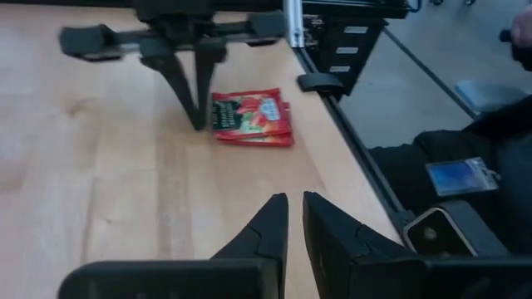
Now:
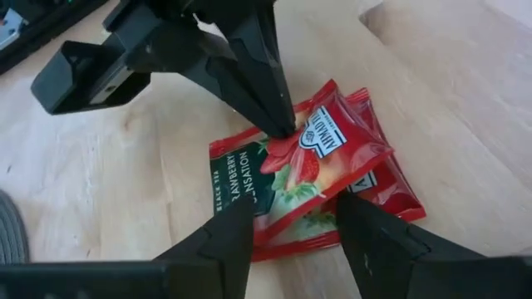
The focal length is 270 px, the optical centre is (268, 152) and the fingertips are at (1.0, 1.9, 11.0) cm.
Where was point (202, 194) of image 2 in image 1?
[125, 178]
